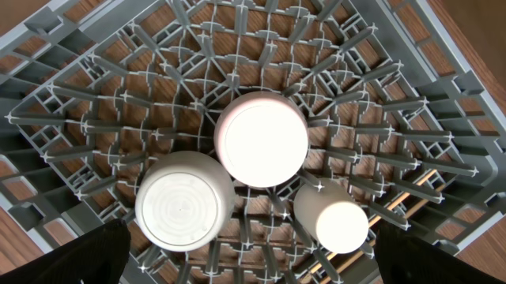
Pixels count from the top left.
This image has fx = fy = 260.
After spinning the image a half circle, would the white cup lie right or left of centre?
(a) left (b) right
Answer: (a)
Should a person facing the camera turn right to look at the white cup?
(a) yes (b) no
Answer: (b)
